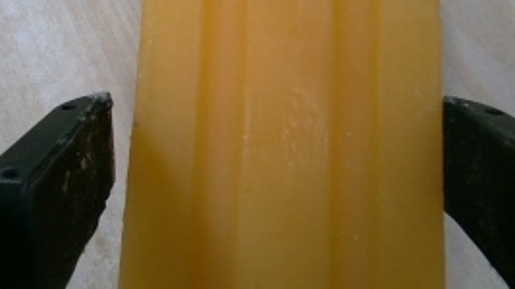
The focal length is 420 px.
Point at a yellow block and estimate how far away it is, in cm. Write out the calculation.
Location: (284, 216)
Edges: (134, 124), (440, 124)
Span in the image = 440 - 134 = 306 px
Real span ~ 6.8 cm
Distance = focal length * real span / span in the image = 420 * 6.8 / 306 = 9.3 cm
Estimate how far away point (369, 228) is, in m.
0.092
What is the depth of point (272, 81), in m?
0.096
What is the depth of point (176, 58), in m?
0.097
